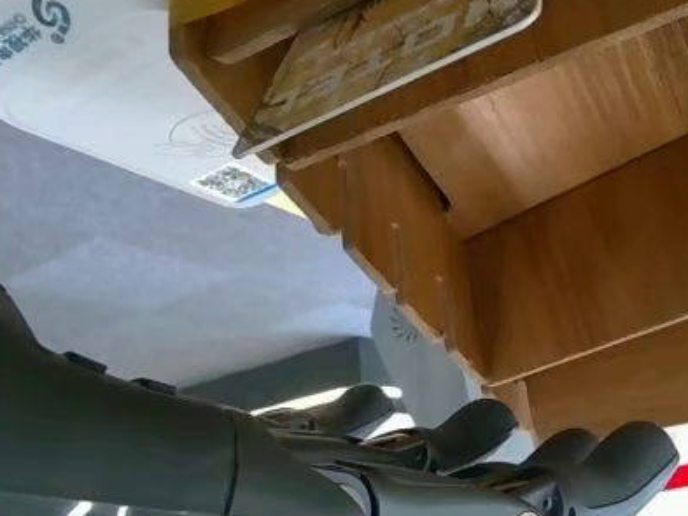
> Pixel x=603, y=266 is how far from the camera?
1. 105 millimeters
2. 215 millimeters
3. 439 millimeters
2
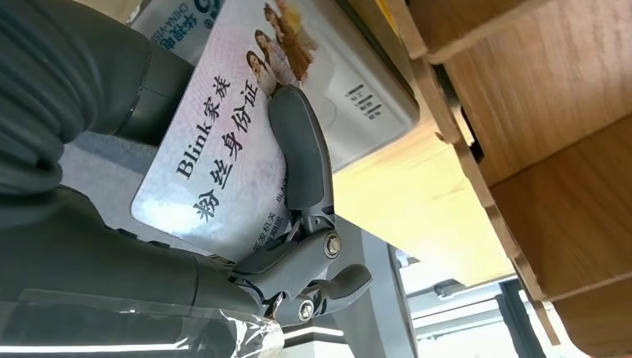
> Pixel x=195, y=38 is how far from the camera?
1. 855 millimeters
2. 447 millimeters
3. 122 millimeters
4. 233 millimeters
3
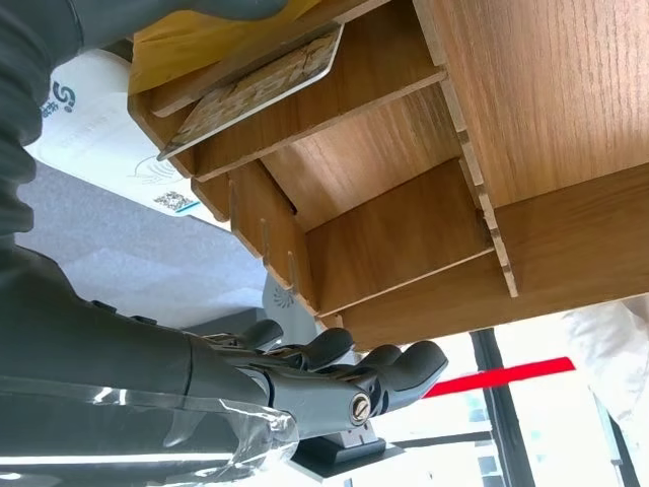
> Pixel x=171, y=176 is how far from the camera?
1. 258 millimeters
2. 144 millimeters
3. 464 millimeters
1
